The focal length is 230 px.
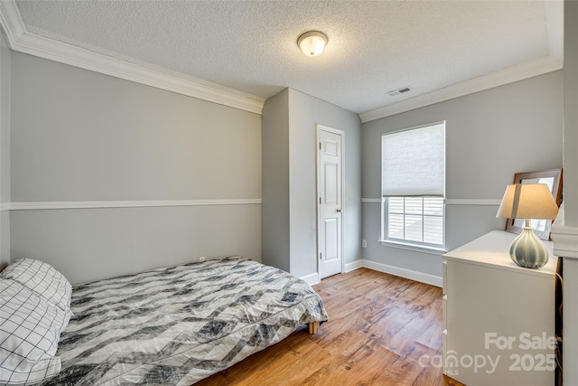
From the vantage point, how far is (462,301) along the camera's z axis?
1518mm

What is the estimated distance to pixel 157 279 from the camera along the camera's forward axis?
2.23 metres

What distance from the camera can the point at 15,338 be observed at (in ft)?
3.43

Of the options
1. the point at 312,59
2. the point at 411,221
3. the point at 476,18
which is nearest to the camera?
the point at 476,18

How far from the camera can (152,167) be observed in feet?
8.29

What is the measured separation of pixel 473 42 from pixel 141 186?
3460 millimetres

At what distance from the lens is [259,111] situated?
3373 millimetres

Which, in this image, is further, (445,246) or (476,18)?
(445,246)

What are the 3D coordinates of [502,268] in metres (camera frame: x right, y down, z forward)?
(1.25, 0.44, 1.36)

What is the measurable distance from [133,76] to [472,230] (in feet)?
13.7

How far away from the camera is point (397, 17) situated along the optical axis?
1775 millimetres

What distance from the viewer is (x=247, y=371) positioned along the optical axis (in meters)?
1.64

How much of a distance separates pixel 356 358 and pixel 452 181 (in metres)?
2.40

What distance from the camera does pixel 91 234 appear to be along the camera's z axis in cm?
219

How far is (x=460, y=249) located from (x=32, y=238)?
3.43m

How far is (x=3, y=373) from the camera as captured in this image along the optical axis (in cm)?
97

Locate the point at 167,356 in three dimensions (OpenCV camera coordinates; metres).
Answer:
(-0.70, 0.95, 1.35)

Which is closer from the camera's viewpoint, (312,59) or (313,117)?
(312,59)

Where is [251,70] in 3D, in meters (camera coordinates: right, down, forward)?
(-0.41, -1.34, 2.56)

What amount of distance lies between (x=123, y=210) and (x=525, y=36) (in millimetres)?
4001

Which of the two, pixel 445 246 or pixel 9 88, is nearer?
pixel 9 88

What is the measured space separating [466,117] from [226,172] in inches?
121

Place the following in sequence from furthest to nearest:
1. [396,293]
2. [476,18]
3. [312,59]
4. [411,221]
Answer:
[411,221]
[396,293]
[312,59]
[476,18]
